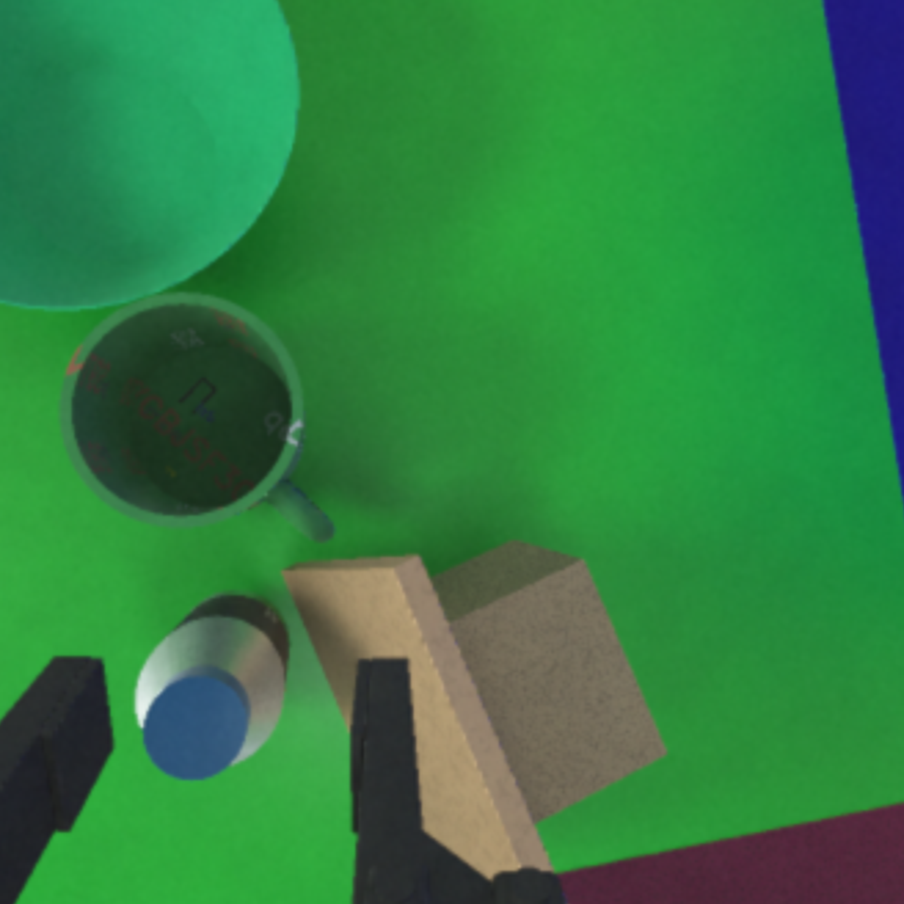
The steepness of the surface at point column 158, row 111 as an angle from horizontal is 0°.
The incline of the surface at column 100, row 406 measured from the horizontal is 90°.
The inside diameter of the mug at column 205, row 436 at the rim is 7.1 cm.
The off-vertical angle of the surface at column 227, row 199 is 31°.
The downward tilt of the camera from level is 79°.
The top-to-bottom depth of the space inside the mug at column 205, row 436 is 8.2 cm.
